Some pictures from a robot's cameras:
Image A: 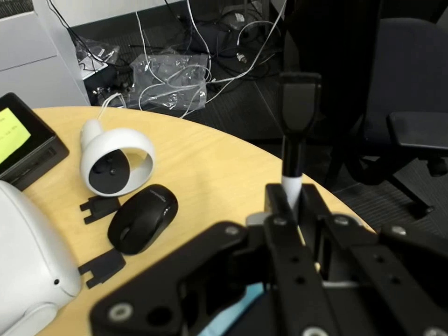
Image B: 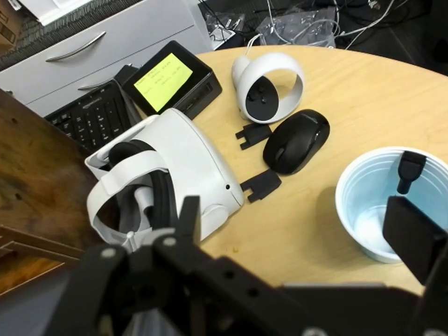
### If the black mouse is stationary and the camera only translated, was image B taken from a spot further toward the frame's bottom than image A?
yes

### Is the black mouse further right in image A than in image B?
no

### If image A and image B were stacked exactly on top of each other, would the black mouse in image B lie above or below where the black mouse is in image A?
above

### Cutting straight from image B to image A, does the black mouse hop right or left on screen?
left

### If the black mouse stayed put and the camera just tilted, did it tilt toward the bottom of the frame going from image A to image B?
yes

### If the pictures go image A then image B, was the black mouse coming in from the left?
yes

